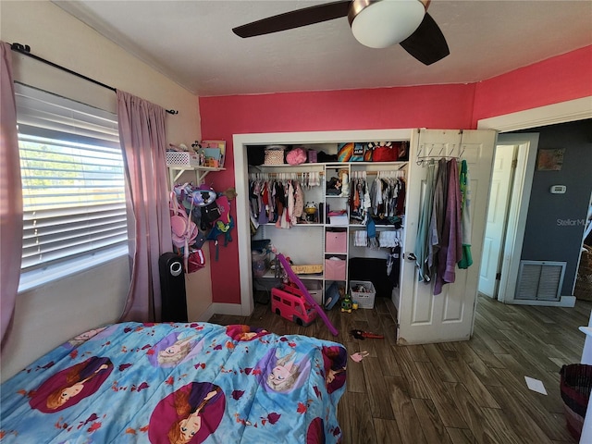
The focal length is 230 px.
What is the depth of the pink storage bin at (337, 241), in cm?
291.8
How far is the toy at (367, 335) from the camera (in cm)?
243.0
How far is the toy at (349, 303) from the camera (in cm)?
291.8
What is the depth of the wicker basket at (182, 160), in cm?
195.6
